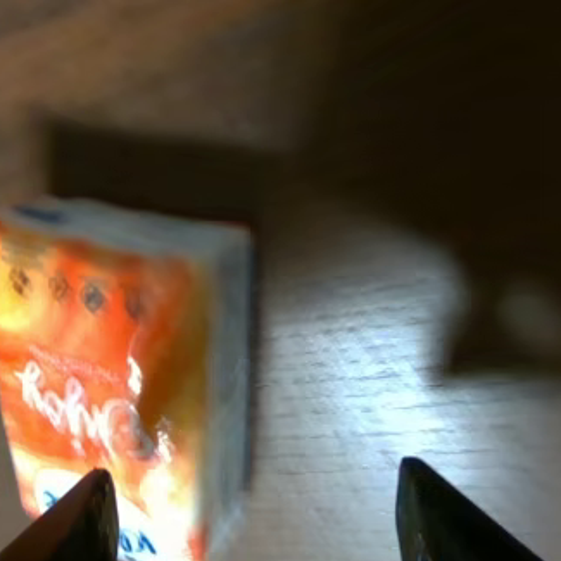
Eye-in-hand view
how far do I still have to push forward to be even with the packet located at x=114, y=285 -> 1.7 centimeters along the approach axis.
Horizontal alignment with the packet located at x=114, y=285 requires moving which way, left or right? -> Hmm, left.
